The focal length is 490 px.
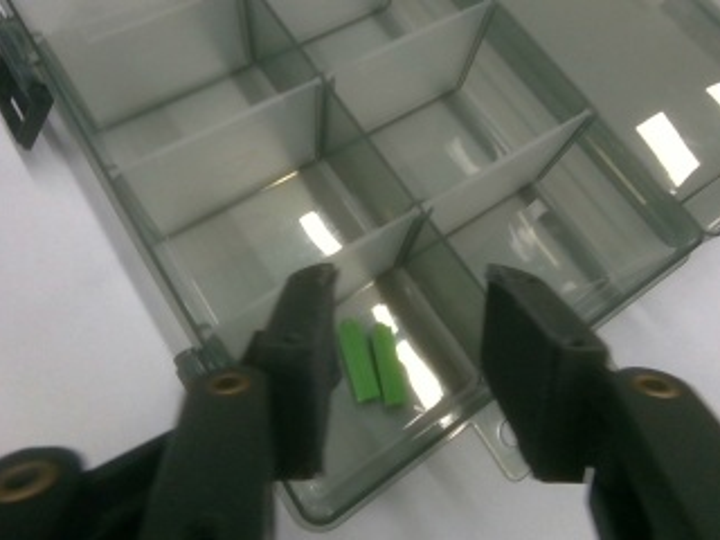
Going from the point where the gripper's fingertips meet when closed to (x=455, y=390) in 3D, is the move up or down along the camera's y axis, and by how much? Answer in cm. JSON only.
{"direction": "down", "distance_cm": 2.9}

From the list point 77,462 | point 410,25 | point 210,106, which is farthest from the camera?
point 410,25

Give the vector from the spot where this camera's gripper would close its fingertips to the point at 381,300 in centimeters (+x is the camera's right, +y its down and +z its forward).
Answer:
(-0.3, 0.1, 4.5)

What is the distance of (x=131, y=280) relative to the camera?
0.502 feet

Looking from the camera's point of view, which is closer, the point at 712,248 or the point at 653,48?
the point at 712,248

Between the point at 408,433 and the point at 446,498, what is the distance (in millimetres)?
21

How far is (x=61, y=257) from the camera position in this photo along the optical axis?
0.504 ft

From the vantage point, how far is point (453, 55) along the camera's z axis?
0.536ft

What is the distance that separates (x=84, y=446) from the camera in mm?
137

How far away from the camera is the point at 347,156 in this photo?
0.150 metres

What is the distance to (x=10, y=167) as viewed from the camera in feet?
0.530

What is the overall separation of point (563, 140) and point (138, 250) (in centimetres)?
13.6

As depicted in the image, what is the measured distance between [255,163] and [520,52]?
0.299 ft

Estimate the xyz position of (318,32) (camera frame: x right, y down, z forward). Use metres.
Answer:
(-0.016, -0.092, 0.188)

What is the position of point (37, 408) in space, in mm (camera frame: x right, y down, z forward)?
(-92, 39, 139)

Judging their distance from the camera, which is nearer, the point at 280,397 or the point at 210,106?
the point at 280,397

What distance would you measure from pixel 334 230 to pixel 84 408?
0.091 meters

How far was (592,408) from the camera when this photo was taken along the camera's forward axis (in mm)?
70

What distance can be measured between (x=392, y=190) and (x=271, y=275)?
0.050m

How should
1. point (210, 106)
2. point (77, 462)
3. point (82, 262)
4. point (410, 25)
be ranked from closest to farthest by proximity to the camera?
point (77, 462) → point (82, 262) → point (210, 106) → point (410, 25)

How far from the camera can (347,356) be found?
14.7 centimetres

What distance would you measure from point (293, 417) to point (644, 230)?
0.513ft

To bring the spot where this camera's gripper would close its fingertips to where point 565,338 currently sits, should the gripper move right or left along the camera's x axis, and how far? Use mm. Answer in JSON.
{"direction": "right", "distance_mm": 20}

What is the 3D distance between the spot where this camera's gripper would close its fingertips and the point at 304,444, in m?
0.047

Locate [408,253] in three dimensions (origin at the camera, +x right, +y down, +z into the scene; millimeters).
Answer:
(15, -5, 148)

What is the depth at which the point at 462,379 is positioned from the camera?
15.2 cm
